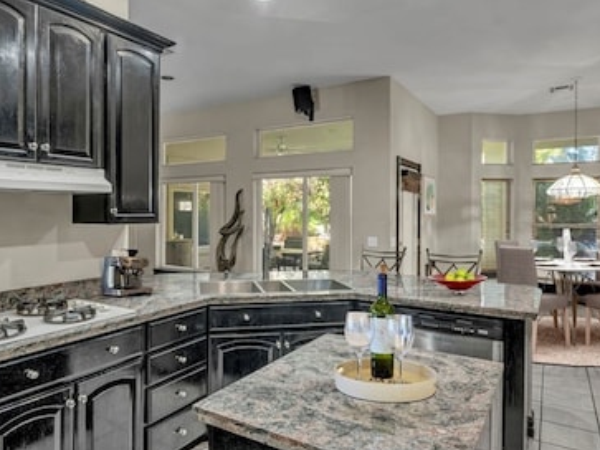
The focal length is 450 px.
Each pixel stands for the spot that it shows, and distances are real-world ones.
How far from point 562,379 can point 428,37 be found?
321cm

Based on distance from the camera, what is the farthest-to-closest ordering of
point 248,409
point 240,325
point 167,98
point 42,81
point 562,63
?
point 167,98
point 562,63
point 240,325
point 42,81
point 248,409

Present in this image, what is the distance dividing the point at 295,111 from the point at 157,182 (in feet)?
10.8

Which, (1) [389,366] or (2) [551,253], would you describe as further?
(2) [551,253]

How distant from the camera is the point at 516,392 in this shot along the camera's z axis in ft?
8.10

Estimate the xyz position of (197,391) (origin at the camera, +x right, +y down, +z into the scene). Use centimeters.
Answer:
(-61, 98, 265)

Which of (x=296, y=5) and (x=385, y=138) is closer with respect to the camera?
(x=296, y=5)

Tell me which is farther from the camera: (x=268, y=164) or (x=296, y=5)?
(x=268, y=164)

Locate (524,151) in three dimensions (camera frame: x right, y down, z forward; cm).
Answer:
(362, -120, 752)

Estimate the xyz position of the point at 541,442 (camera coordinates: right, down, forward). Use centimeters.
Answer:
(151, 137, 297)

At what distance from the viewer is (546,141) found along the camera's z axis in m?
7.43

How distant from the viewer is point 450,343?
2.63m

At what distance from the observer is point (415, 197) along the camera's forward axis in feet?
20.4

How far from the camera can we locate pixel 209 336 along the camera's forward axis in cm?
273

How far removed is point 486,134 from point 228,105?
417 cm

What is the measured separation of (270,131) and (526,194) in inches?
173

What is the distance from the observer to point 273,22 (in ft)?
12.2

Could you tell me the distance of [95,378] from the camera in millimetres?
2025

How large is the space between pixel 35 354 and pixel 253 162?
458cm

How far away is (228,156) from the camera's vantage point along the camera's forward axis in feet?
20.9

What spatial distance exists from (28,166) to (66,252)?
0.72 m

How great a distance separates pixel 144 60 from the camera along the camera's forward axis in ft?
9.00

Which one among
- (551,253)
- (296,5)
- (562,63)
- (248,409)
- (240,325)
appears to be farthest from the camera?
(551,253)
